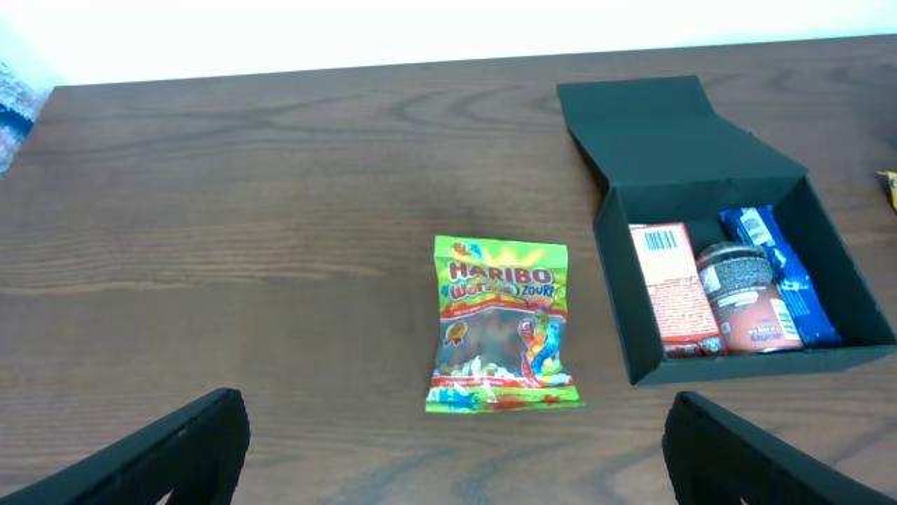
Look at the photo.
### The Haribo bag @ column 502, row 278 closer than 17 cm to the fingertips?
(A) Yes
(B) No
(B)

